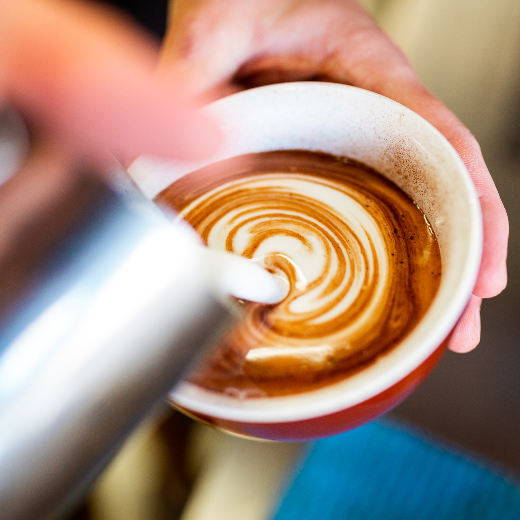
(1) Looking at this photo, what's the depth of the coffee drink?
Solution: 25.0 centimetres
(2) Looking at this photo, what's the depth of the cup rim?
Solution: 19.5 centimetres
(3) Looking at this photo, what's the depth of the spot at (150, 352)?
Solution: 16.8 centimetres
(4) Looking at this photo, what's the depth of the spot at (153, 248)?
Solution: 16.6 centimetres
(5) Looking at this photo, what's the depth of the spot at (64, 213)?
Solution: 16.5 centimetres
(6) Looking at this photo, what's the depth of the spot at (149, 349)?
Solution: 16.7 centimetres
